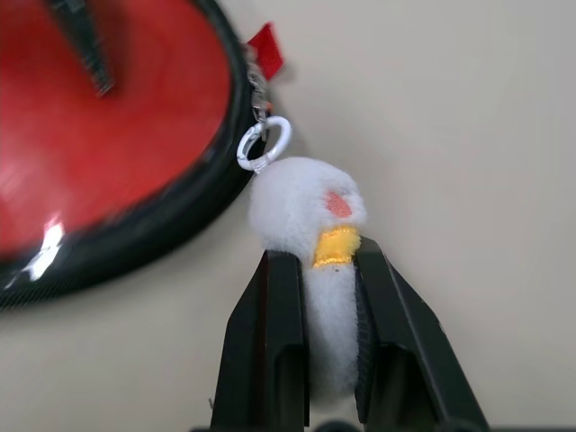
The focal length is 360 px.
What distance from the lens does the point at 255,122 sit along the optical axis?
15.4 cm

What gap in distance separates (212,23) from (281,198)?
0.419ft

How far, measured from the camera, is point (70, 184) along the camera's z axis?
0.445ft

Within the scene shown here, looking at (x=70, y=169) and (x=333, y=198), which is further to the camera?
(x=70, y=169)

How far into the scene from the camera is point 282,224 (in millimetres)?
79

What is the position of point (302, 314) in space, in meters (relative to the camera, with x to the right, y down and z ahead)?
(0.004, 0.018, 0.063)

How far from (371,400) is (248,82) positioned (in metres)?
0.140

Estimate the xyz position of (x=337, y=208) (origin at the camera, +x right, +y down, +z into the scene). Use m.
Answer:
(0.012, -0.002, 0.080)

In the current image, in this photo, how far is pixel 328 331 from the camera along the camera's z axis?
66 millimetres

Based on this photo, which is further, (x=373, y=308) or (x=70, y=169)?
(x=70, y=169)

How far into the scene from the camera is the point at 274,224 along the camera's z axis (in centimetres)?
8.1

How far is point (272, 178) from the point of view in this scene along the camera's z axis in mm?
89

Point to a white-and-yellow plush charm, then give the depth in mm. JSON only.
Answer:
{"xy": [315, 234], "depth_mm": 76}

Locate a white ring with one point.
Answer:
(263,145)

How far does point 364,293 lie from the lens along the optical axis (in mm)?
66

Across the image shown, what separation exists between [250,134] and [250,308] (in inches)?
3.69

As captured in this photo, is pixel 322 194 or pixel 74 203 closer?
pixel 322 194

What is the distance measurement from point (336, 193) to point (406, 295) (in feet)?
0.093

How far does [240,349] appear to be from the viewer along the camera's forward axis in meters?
0.061
